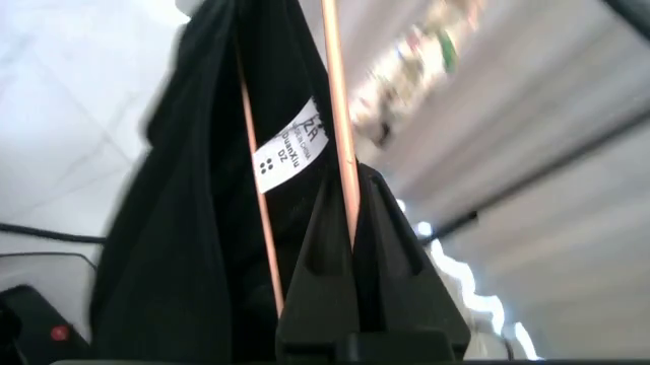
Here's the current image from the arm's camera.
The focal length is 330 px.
(1) How far away from the viewer does point (590,215) sit?
Solution: 1.06 m
(2) Quick sanity check: point (421,123) more than 2 m out from the camera?
Solution: No
(3) In three-dimensional space, how far apart are point (421,123) and point (382,46)?
Solution: 0.32 m
(4) Point (590,215) to point (496,253), how far?
Solution: 0.39 m
(5) Next, the distance between point (558,271) and point (47,105).
Solution: 1.95 m
